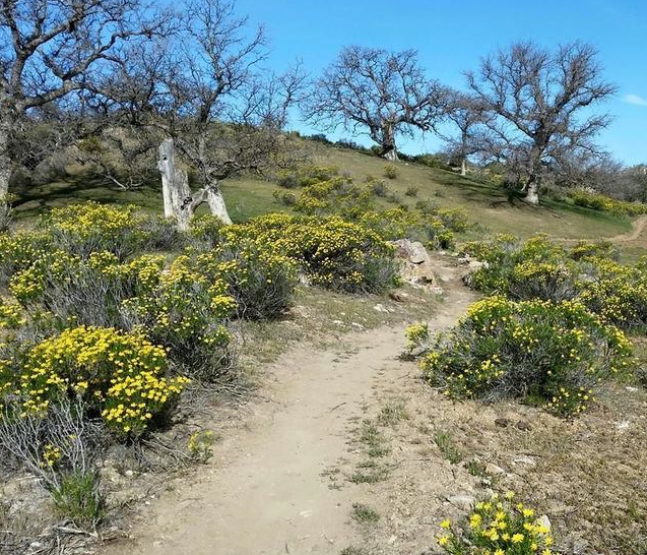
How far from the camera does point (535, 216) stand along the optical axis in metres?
32.3

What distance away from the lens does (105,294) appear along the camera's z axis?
656cm

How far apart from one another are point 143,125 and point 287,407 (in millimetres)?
14606

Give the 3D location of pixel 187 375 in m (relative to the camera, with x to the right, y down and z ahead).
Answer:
(-1.58, 1.14, 6.12)

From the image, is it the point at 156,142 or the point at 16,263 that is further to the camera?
the point at 156,142

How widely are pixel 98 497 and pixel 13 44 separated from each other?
19.9 metres

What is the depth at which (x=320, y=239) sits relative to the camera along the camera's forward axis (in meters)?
11.7

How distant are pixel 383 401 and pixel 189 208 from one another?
1116 centimetres

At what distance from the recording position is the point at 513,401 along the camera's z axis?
6.22 metres

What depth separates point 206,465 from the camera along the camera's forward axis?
474 centimetres

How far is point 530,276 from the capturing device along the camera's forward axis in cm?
1208

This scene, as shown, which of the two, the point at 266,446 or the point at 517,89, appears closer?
the point at 266,446

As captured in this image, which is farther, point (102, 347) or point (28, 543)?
point (102, 347)

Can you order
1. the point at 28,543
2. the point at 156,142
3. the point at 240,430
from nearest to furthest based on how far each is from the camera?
1. the point at 28,543
2. the point at 240,430
3. the point at 156,142

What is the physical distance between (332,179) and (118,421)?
2547cm

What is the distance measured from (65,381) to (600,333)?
20.0 ft

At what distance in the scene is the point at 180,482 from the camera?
444cm

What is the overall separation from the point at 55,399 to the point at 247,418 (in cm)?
201

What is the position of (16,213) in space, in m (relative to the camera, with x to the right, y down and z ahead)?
(-10.62, -2.20, 18.26)

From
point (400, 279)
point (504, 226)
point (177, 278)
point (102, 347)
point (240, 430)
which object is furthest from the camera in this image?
point (504, 226)

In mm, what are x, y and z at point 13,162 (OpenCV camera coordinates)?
(-11142, -4145, 18987)

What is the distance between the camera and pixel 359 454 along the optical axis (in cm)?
504

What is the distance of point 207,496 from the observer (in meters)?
4.28
